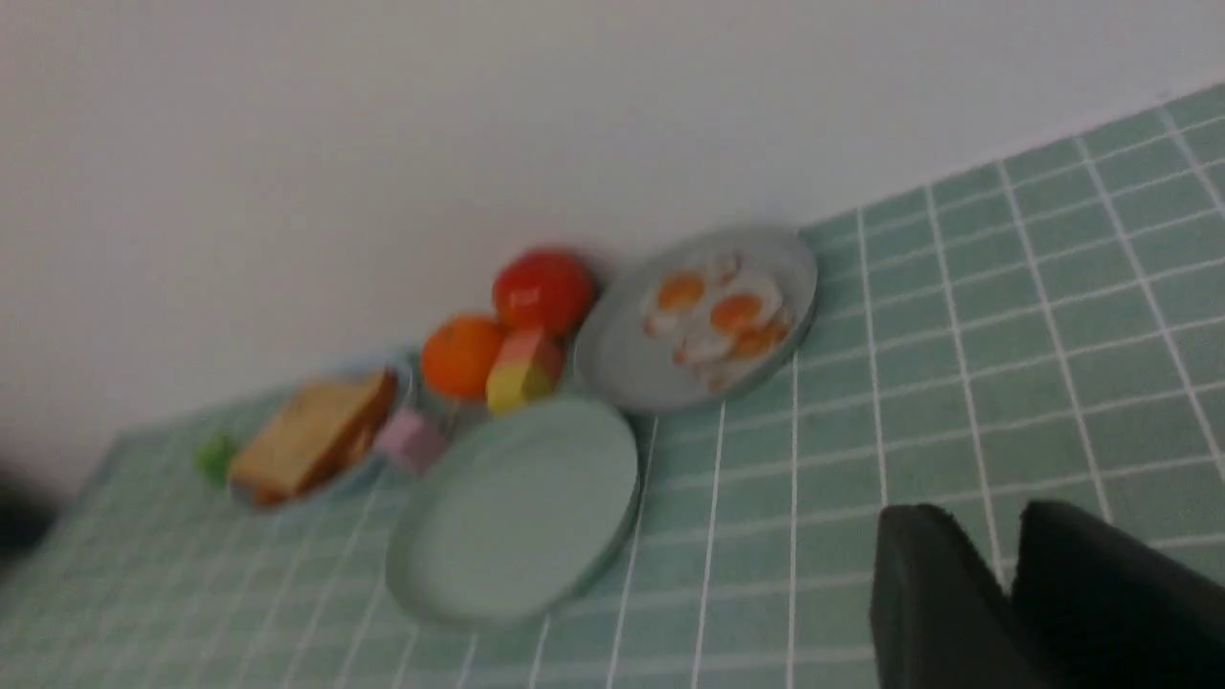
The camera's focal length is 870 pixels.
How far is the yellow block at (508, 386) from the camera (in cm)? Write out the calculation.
Physical span ≈ 4.6 cm
Opposite edges: (486, 394), (547, 374)
Apparent span = √((547 - 486)² + (394 - 374)²) = 64 px
Distance = focal length × physical span / apparent span = 870 × 4.6 / 64 = 62.5 cm
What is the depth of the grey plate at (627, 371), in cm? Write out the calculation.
Physical span ≈ 18.4 cm
Opposite edges: (580, 383), (816, 265)
Apparent span = √((816 - 580)² + (383 - 265)²) = 264 px
Distance = focal length × physical span / apparent span = 870 × 18.4 / 264 = 60.6 cm
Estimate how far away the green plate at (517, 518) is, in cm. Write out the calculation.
Physical span ≈ 18.3 cm
Opposite edges: (393, 597), (633, 437)
Apparent span = √((633 - 393)² + (597 - 437)²) = 288 px
Distance = focal length × physical span / apparent span = 870 × 18.3 / 288 = 55.3 cm
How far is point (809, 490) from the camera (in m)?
0.475
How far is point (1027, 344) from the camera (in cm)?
47.1
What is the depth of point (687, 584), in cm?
47.0
